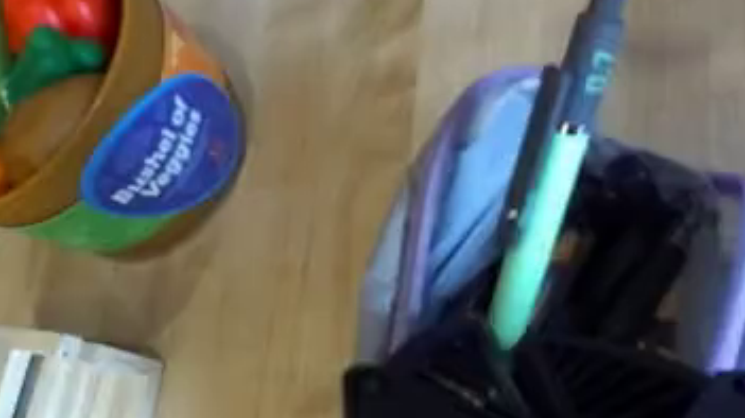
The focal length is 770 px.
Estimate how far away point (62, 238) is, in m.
0.356
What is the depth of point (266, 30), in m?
0.424
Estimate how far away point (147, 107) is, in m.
0.316
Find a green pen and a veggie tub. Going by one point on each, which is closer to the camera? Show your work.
Green pen: at (544, 202), depth ≈ 17.5 cm
Veggie tub: at (77, 117), depth ≈ 31.6 cm
Depths: 17.5 < 31.6
Closer: green pen
